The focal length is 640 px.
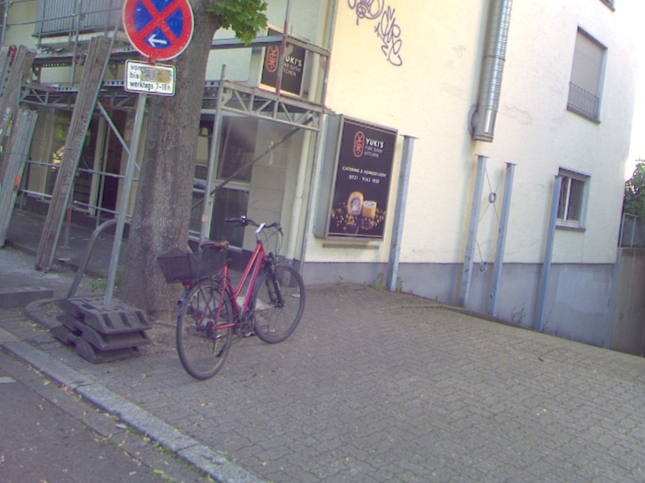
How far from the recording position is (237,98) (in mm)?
7877

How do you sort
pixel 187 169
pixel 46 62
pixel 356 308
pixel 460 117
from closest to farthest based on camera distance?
1. pixel 187 169
2. pixel 356 308
3. pixel 460 117
4. pixel 46 62

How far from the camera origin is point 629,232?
61.7 feet

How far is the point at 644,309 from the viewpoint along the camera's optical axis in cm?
2020

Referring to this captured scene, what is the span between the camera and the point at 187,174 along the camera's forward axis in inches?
242

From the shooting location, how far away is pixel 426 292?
1090cm

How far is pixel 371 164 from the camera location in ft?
29.4

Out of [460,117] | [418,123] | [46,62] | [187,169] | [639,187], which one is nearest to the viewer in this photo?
[187,169]

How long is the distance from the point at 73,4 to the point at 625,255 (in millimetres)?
14885

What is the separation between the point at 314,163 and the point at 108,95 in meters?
3.60

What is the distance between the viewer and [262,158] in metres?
8.68

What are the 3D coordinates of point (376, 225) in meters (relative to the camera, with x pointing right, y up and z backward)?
(0.79, 0.23, -9.26)

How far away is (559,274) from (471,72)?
6015 millimetres

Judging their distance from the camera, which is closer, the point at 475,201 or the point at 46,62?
the point at 475,201

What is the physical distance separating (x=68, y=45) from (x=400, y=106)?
6384 millimetres

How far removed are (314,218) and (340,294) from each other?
1061 mm

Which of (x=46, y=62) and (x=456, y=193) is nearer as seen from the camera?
(x=456, y=193)

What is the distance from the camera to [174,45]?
5.14 metres

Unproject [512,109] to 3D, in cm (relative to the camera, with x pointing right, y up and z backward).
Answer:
(372, 248, -1212)

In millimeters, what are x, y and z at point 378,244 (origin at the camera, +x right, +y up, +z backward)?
(867, -51, -9789)

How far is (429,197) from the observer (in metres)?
10.6

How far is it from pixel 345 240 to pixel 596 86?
382 inches

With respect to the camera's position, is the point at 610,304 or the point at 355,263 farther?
the point at 610,304
